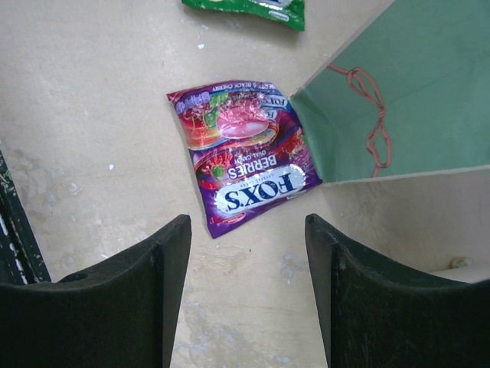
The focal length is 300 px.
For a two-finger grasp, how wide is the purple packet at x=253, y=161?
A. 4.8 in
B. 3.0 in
A. 4.8 in

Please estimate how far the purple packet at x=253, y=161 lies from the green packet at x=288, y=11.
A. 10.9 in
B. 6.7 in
B. 6.7 in

